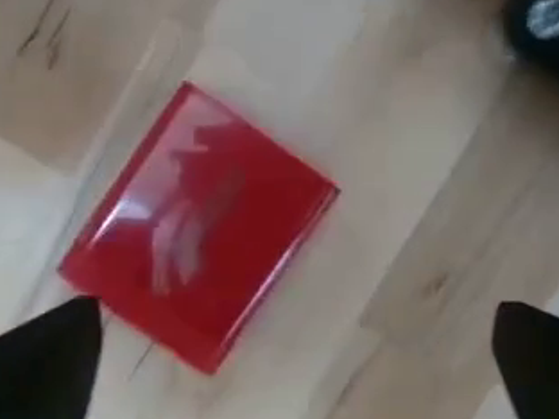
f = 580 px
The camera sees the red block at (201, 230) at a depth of 13.9 centimeters.
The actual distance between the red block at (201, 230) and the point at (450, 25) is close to 9.0 centimeters.
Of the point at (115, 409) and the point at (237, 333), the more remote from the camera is the point at (115, 409).
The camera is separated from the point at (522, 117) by 16.7 centimeters.
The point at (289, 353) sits 16.7 centimeters from the camera.
